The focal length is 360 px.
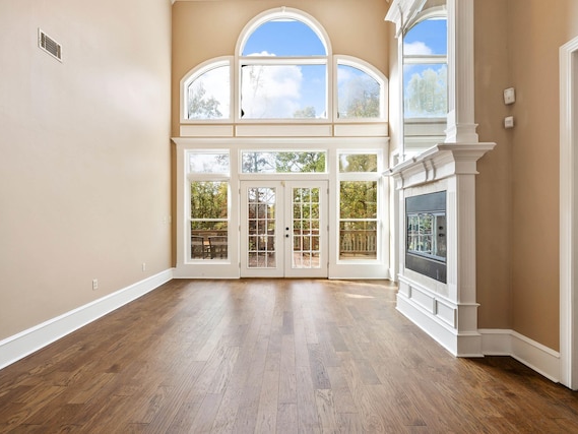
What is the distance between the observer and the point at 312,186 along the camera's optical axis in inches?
290

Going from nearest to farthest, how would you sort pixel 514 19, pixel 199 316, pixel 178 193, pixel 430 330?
pixel 514 19 < pixel 430 330 < pixel 199 316 < pixel 178 193

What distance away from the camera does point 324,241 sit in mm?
7312

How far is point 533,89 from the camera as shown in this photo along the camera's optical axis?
297 centimetres

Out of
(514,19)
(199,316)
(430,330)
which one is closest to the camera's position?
(514,19)

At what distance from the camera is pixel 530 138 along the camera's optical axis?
118 inches

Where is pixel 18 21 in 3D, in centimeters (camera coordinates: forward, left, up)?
(325, 242, 174)

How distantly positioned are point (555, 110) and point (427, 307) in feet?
7.18

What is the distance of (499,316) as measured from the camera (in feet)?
10.7

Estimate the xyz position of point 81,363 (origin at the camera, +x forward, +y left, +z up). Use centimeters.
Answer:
(305, 174, -123)

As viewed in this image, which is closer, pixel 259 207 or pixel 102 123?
pixel 102 123

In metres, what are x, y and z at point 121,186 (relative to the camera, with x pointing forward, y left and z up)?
(5.11, 2.36, 0.43)

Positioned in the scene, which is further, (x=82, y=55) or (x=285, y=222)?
(x=285, y=222)

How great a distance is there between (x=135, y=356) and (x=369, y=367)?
2012mm

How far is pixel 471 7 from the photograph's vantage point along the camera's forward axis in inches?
130

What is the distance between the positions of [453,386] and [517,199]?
1.68m

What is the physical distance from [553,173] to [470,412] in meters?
1.84

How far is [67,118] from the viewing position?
3919mm

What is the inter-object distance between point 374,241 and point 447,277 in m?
3.86

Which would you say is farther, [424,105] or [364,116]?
[364,116]

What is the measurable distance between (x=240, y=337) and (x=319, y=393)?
138cm

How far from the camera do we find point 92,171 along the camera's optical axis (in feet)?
14.4

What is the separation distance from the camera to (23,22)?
3.31 meters
